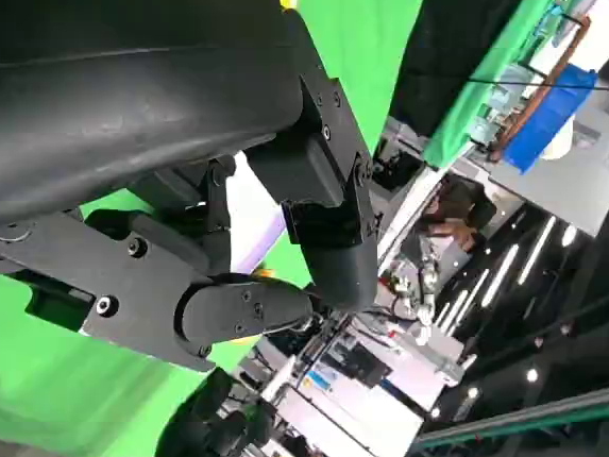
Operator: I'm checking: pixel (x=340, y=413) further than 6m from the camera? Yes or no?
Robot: no
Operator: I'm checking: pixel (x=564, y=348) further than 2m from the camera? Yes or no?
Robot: yes
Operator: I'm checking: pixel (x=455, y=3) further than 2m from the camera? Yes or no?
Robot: no
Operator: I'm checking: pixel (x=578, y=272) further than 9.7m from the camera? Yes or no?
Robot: no
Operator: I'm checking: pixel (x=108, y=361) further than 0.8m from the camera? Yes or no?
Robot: no
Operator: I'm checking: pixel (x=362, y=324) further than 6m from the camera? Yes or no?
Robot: no
